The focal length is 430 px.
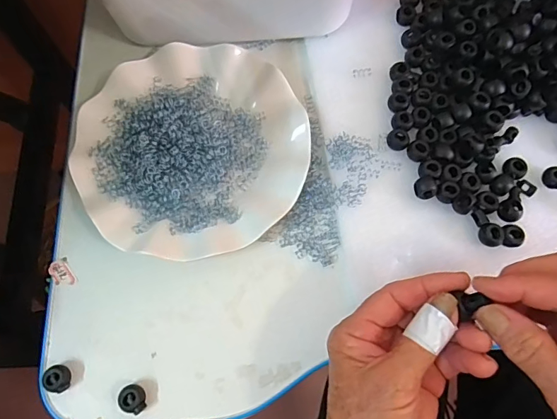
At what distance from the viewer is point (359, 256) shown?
0.34 m

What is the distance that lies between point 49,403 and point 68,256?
4.14 inches

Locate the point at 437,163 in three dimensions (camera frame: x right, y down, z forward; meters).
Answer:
(0.126, -0.037, 0.344)

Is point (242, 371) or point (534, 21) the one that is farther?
point (534, 21)

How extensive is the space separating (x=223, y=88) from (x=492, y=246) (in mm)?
254

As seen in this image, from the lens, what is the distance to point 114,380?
310mm

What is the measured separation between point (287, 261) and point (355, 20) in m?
0.23

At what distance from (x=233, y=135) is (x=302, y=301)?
0.14m

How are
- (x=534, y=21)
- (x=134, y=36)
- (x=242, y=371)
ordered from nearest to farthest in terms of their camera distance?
(x=242, y=371)
(x=534, y=21)
(x=134, y=36)

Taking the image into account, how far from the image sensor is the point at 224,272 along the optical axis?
0.34m

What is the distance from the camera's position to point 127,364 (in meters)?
0.31

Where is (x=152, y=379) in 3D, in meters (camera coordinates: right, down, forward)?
(-0.090, 0.122, 0.311)

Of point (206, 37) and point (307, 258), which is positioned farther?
point (206, 37)

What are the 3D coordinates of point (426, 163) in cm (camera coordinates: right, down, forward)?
(11.8, -3.7, 34.7)

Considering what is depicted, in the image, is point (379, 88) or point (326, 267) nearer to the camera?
point (326, 267)

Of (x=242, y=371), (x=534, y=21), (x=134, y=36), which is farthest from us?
(x=134, y=36)

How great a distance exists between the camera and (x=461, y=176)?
0.34 m

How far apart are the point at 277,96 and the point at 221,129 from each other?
0.180ft

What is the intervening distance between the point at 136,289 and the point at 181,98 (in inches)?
6.34

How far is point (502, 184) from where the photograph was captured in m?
0.34

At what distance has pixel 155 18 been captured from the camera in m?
0.36

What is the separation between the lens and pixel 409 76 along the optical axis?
378 millimetres

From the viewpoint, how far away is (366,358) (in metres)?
0.26
